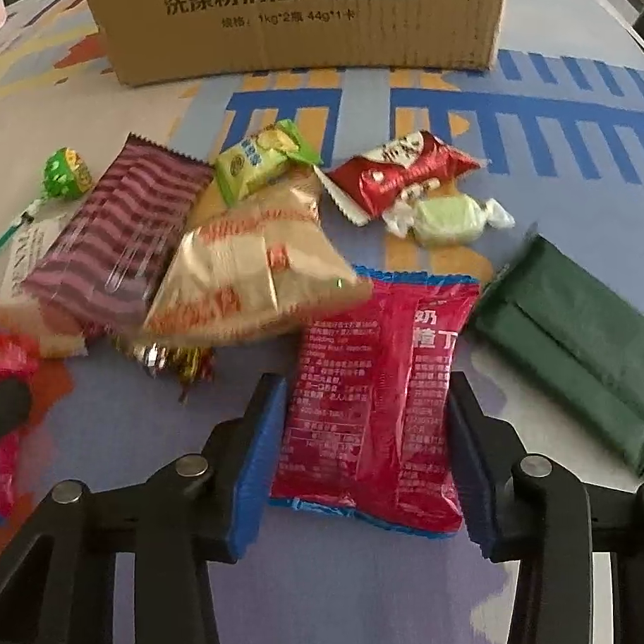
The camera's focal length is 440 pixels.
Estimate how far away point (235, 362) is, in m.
0.14
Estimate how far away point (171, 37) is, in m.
0.20
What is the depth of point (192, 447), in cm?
12.2
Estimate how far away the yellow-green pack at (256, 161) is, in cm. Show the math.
Actual size ≈ 4.2 cm
Endpoints: (216, 180), (305, 139)
Apparent size = sqrt((305 - 216)^2 + (180 - 139)^2) = 98 px
Depth = focal length * actual size / apparent size = 440 * 4.2 / 98 = 18.9 cm
